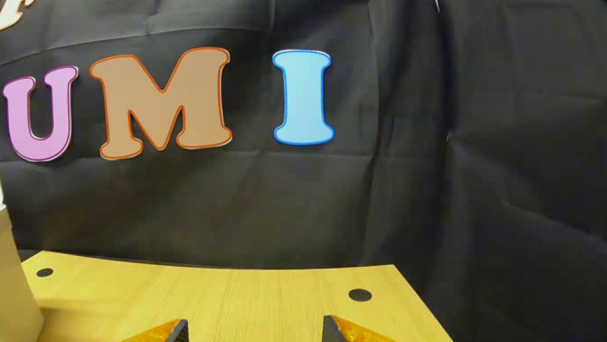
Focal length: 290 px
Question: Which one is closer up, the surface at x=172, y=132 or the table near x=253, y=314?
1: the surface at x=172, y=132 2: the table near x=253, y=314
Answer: 2

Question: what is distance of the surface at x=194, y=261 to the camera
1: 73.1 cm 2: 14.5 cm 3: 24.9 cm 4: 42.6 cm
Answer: 1

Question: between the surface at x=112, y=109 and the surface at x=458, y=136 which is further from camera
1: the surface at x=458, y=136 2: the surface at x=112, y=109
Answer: 1

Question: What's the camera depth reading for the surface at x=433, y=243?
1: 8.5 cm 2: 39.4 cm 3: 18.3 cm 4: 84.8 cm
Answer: 4

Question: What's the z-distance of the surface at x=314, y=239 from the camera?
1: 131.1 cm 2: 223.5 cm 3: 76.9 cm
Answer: 3

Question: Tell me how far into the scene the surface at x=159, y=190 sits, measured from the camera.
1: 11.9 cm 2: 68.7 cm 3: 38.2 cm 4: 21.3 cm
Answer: 2

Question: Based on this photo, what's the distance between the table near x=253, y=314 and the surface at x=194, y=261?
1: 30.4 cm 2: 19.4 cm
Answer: 1

